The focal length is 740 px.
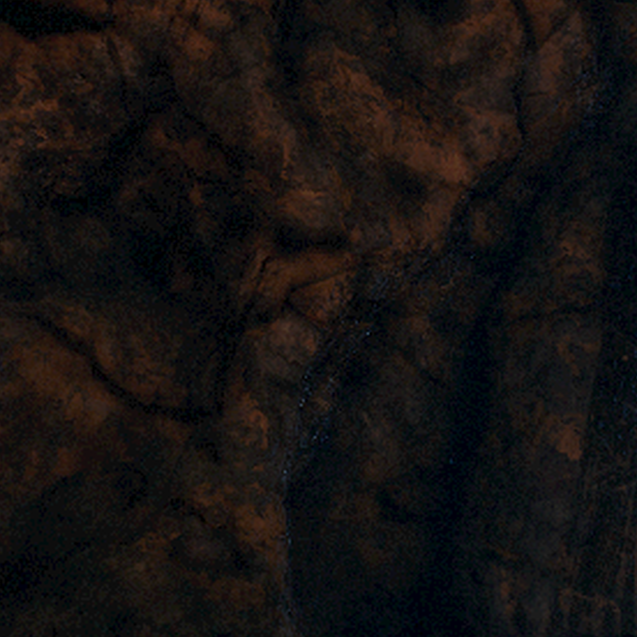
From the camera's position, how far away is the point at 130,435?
187 inches

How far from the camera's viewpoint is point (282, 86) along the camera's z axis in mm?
4871

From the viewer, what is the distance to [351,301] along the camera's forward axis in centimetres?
507

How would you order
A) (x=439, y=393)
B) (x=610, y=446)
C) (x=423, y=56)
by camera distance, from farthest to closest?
1. (x=439, y=393)
2. (x=610, y=446)
3. (x=423, y=56)

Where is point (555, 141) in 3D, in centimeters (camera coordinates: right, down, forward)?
(201, -149, 593)

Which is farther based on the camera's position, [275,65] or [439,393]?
[439,393]

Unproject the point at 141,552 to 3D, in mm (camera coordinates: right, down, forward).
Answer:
(-857, 1135, 4117)

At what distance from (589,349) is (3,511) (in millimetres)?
4048

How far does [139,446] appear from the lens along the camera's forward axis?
4660mm

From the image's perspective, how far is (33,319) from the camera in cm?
457

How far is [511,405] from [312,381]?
5.53ft

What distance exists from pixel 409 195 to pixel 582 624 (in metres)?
3.29

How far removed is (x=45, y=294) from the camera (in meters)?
4.79

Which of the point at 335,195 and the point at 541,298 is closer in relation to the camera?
the point at 335,195

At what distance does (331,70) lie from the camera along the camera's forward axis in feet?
16.8

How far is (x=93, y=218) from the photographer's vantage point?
5.27m

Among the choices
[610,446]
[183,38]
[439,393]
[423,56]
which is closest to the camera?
[183,38]

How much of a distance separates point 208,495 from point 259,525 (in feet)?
1.15

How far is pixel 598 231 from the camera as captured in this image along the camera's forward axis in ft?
19.5

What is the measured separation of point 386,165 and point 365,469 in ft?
7.70

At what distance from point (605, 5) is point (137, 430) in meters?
4.51

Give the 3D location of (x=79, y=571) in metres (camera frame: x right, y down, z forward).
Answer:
(-1.17, 1.23, 4.19)

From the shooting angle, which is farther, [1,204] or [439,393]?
[439,393]
